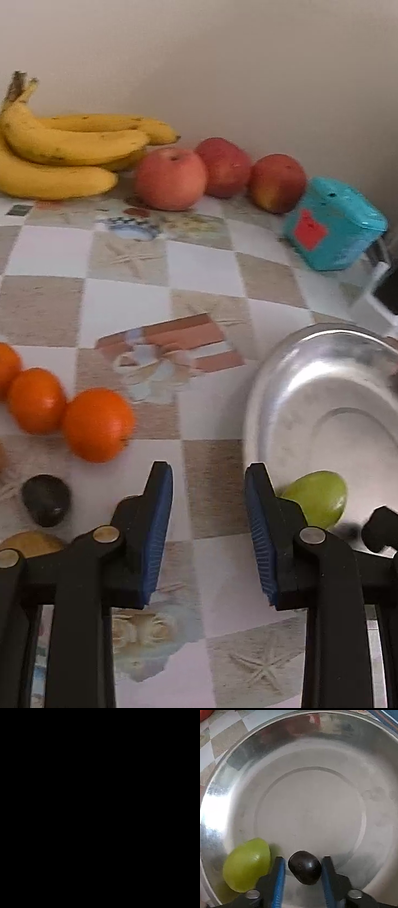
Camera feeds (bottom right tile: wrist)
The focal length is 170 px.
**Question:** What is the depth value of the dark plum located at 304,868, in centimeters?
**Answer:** About 11.4 centimeters.

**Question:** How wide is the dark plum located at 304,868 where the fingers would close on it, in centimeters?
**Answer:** About 2.6 centimeters.

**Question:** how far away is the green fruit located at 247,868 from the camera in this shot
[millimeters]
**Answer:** About 136 millimeters.

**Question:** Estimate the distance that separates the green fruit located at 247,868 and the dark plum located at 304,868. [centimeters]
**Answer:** About 5.3 centimeters.

